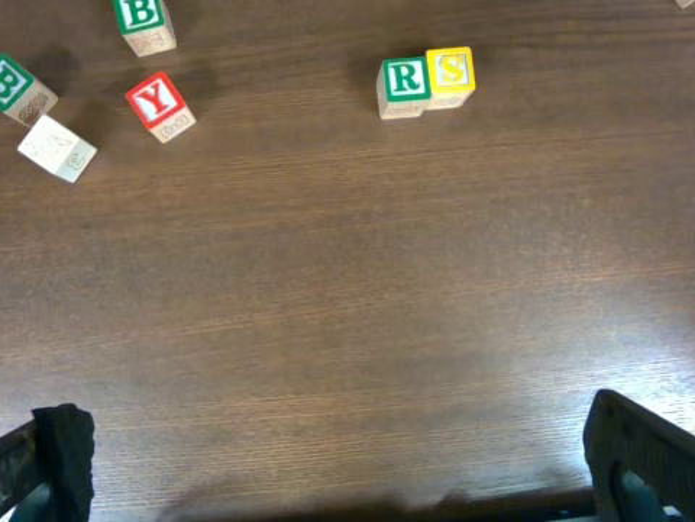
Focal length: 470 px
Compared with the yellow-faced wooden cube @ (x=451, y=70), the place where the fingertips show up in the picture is lower.
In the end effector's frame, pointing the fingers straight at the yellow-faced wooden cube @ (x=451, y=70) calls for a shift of 8.4 cm to the right and 4.9 cm up.
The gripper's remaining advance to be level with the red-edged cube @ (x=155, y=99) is 25.2 cm.
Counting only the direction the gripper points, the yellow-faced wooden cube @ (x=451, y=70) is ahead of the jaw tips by 26.7 cm.
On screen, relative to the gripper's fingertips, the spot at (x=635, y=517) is lower.
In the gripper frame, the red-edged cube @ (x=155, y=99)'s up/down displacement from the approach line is 3.3 cm up.
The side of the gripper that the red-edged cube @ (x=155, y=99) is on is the left.
